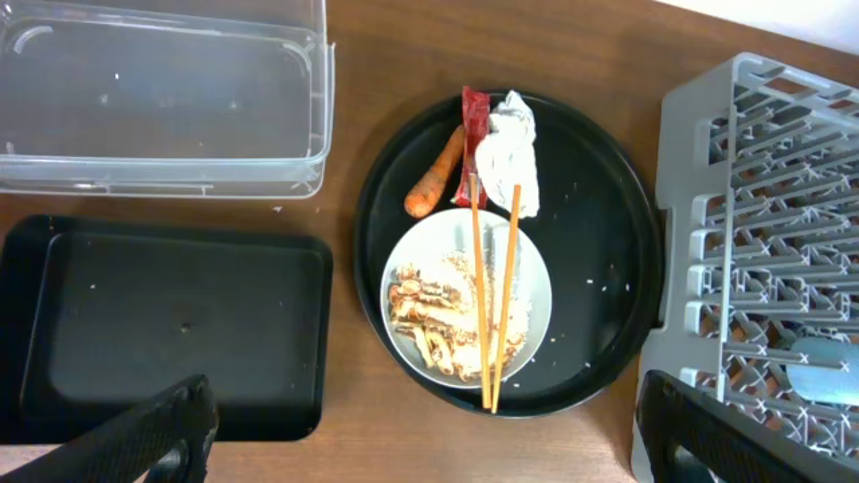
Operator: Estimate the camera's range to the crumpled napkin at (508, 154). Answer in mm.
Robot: 487 mm
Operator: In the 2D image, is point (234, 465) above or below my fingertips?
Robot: below
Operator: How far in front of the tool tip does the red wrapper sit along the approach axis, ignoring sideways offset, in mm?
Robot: 408 mm
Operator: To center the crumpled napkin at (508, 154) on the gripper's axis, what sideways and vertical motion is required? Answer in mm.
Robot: 86 mm to the right, 54 mm down
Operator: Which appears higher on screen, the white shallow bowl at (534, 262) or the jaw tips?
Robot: the white shallow bowl at (534, 262)
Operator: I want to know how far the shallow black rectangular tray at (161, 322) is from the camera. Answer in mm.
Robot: 413 mm
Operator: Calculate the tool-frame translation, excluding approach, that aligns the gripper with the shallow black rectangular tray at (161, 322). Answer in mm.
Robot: 257 mm to the left, 178 mm down
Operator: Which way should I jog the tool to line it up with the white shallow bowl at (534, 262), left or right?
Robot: right
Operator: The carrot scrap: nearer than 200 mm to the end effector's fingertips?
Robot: no
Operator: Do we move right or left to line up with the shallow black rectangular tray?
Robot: left
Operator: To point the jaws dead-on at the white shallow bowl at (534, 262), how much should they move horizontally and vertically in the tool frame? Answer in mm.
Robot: 115 mm to the right, 160 mm down
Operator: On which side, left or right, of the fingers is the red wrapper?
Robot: right
